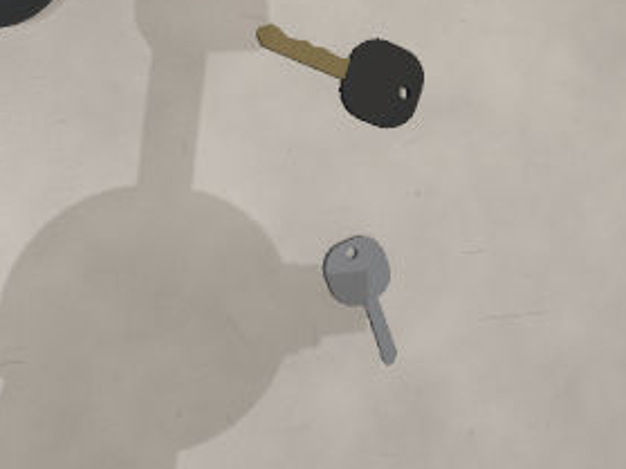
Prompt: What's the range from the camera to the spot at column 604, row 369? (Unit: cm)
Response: Approximately 29.3 cm.

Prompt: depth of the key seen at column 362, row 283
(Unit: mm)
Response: Approximately 256 mm.

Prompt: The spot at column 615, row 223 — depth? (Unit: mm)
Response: Approximately 290 mm.

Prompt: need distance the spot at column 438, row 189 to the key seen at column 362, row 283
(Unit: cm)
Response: Approximately 4.3 cm.

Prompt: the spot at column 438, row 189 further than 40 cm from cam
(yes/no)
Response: No.

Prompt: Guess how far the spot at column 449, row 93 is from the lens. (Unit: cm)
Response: Approximately 26.4 cm.

